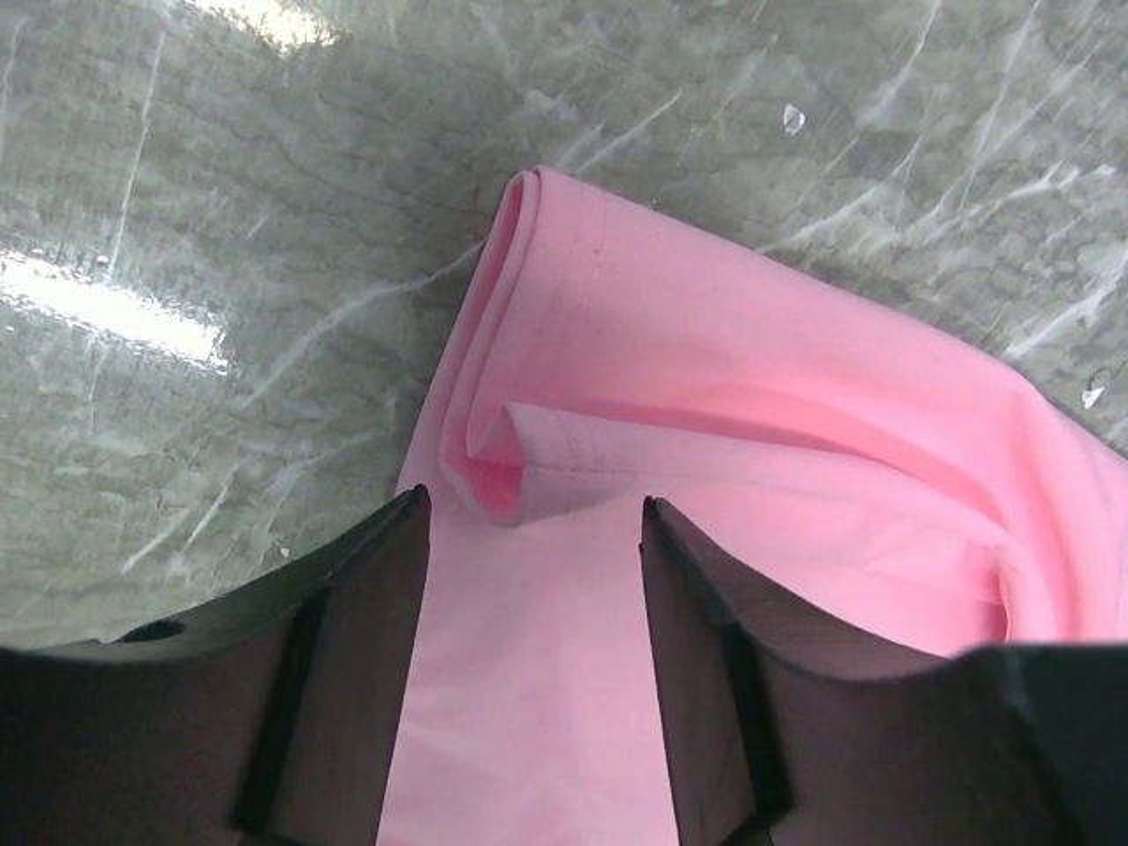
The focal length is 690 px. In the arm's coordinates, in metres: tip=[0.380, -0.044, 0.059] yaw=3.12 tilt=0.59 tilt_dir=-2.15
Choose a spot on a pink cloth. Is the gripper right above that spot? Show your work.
Pink cloth: pixel (631, 356)
Going straight down, the gripper lands at: (515, 478)
Error right in the image ≈ 0.033 m
Error up in the image ≈ 0.024 m
Image right, in the arm's axes = (cos(yaw), sin(yaw)) = (cos(3.12), sin(3.12)) = (-1.000, 0.022)
Image up, in the arm's axes = (-sin(yaw), cos(yaw)) = (-0.022, -1.000)
Move = error right × image right + error up × image up = 0.033 × (-1.000, 0.022) + 0.024 × (-0.022, -1.000) = (-0.034, -0.023) m
Goal = tip + move = (0.380, -0.044) + (-0.034, -0.023) = (0.346, -0.067) m
Distance to move = √((-0.034)² + (-0.023)²) = 0.041 m
Lined up (within 0.02 m)? 0.041 ≥ 0.02, so no
